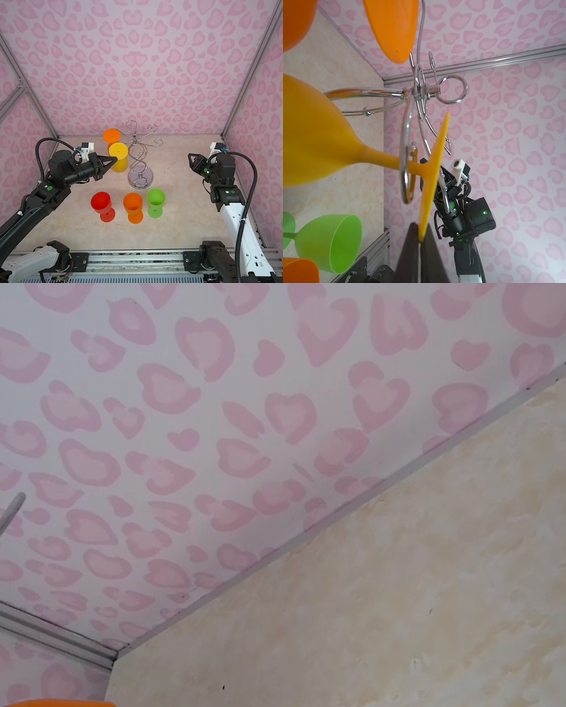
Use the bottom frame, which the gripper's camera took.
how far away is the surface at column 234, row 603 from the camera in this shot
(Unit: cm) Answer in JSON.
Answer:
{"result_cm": 70.9}
